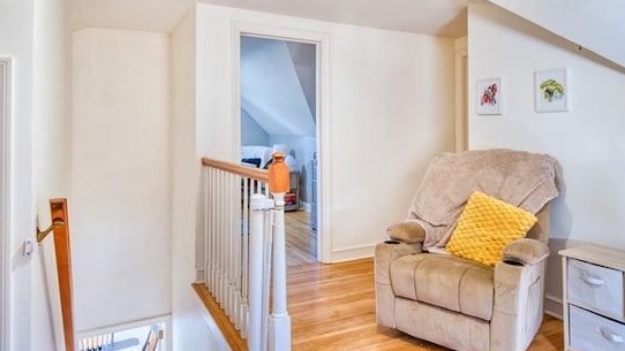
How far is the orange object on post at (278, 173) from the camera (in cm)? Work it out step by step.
Edge pixels: (278, 151), (278, 193)
Real size ≈ 18.7 cm
Size in pixels = 193 − 151 = 42 px
Focal length ≈ 390 px
Distance from the camera = focal length × real size / size in pixels = 390 × 18.7 / 42 = 173.6 cm
